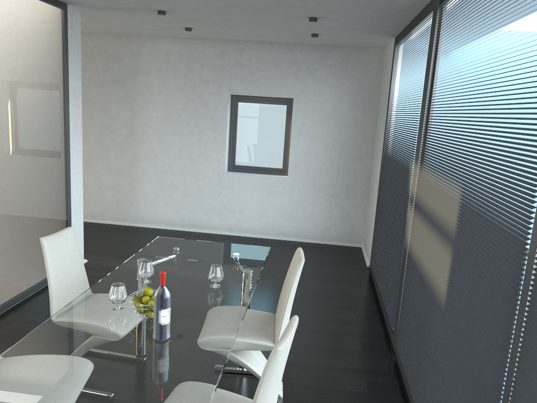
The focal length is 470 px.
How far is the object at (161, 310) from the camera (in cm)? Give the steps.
Edges: (162, 271), (161, 340)
Real span ~ 32.4 cm
Apparent span = sqrt((162 - 161)**2 + (340 - 271)**2) = 69 px
Depth = focal length * real span / apparent span = 470 * 32.4 / 69 = 220.7 cm
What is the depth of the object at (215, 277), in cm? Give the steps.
Edges: (215, 263), (215, 288)
Real span ~ 15.2 cm
Apparent span = 288 - 263 = 25 px
Depth = focal length * real span / apparent span = 470 * 15.2 / 25 = 285.8 cm
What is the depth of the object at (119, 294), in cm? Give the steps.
Edges: (117, 282), (117, 310)
Real span ~ 15.1 cm
Apparent span = 310 - 282 = 28 px
Depth = focal length * real span / apparent span = 470 * 15.1 / 28 = 253.5 cm
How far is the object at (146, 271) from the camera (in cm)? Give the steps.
Edges: (145, 258), (145, 283)
Real span ~ 15.5 cm
Apparent span = 283 - 258 = 25 px
Depth = focal length * real span / apparent span = 470 * 15.5 / 25 = 291.4 cm
